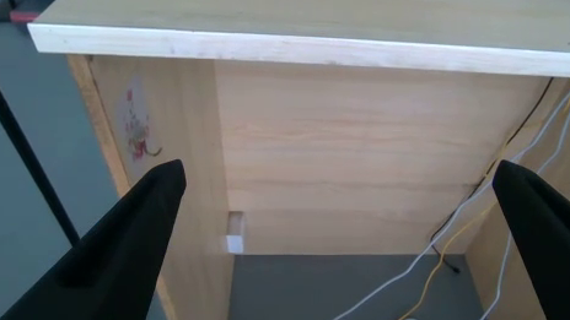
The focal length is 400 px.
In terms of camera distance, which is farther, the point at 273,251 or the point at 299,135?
the point at 273,251

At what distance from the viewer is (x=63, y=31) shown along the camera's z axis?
25.3 cm

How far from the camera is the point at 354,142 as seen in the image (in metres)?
0.963

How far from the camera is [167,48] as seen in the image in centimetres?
25.4

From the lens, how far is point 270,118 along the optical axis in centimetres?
91.5

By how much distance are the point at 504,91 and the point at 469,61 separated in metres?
0.718

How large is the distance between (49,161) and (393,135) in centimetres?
134.1

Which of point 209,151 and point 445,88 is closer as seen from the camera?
point 209,151

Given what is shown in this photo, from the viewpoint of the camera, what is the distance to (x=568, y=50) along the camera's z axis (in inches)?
9.99

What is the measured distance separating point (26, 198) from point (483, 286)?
1.546 m

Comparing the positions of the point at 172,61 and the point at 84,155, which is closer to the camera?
the point at 172,61

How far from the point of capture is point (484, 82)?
0.855 metres

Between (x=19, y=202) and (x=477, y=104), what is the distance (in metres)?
1.490

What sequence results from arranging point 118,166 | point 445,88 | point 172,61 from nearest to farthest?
point 118,166, point 172,61, point 445,88

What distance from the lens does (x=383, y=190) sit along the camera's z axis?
107.4 centimetres

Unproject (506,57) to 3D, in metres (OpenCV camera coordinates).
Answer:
(0.140, -0.065, 0.252)

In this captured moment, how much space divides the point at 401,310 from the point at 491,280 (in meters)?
0.274

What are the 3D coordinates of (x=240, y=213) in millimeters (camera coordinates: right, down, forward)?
(-117, 149, 1122)

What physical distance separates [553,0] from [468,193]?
82.8cm

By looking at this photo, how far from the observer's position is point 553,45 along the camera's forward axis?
0.847ft

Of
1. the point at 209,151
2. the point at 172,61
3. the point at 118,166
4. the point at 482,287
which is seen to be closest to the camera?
the point at 118,166

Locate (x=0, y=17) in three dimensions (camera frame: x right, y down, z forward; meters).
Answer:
(-1.444, -0.723, 2.260)

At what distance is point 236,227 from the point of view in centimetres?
109.2
